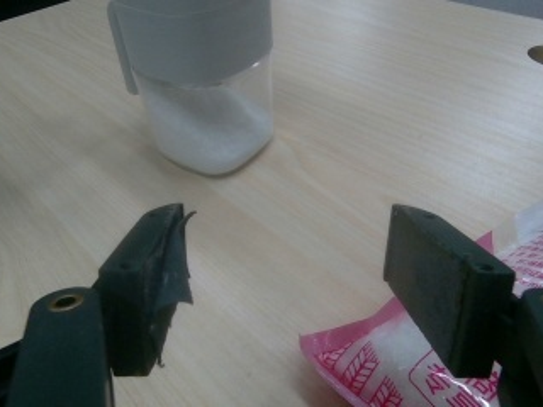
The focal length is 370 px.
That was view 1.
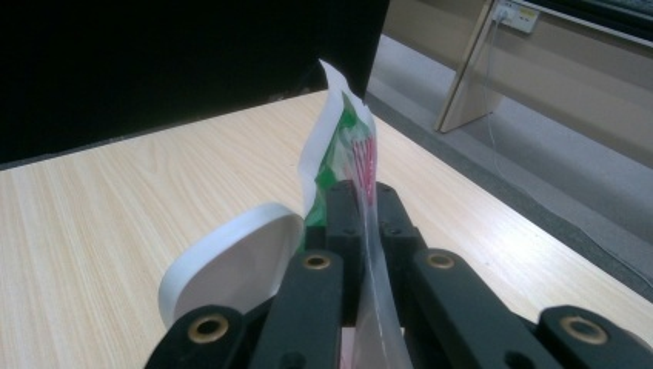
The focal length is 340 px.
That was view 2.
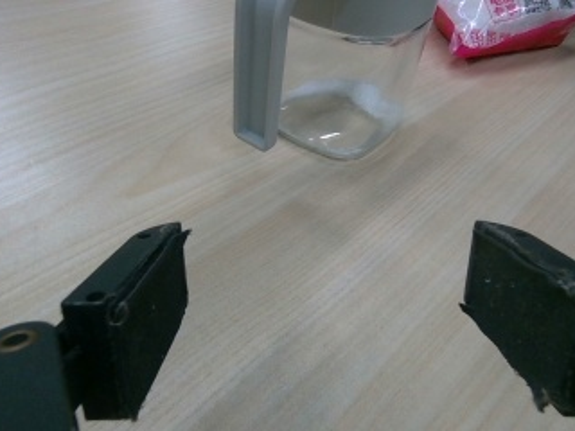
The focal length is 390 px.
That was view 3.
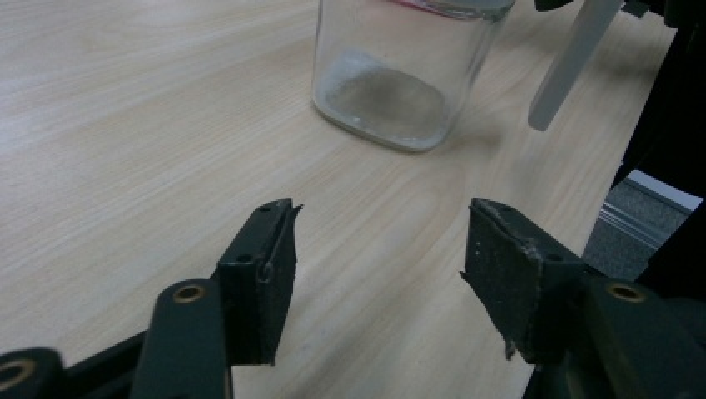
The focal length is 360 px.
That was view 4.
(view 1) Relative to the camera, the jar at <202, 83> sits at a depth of 19 centimetres.
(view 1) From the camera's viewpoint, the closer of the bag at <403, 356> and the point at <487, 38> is the bag at <403, 356>.
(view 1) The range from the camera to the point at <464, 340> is 7 centimetres.
